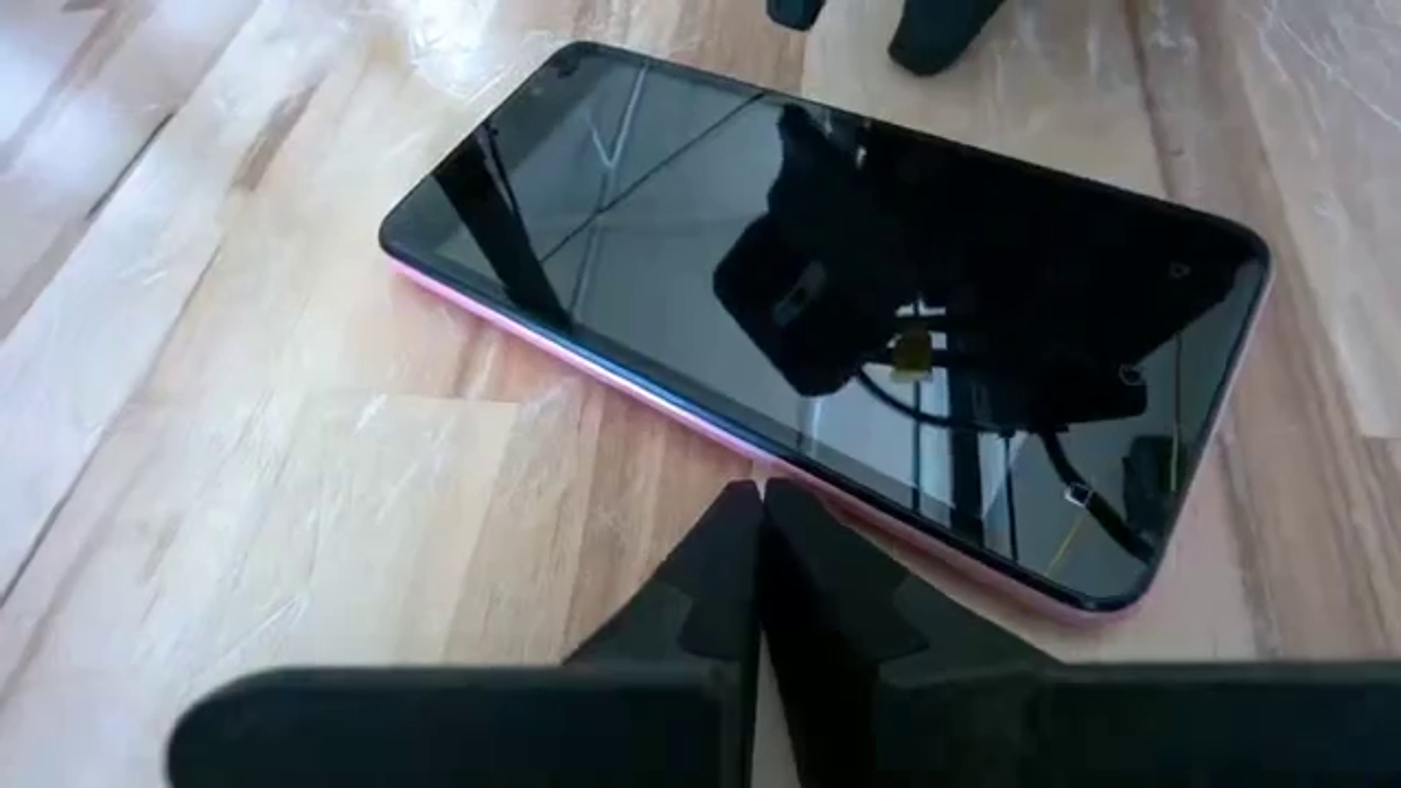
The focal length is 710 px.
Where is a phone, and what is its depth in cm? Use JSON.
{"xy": [942, 320], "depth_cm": 11.7}
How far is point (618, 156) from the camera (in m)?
0.149
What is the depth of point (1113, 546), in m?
0.095
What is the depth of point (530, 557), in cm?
11.0
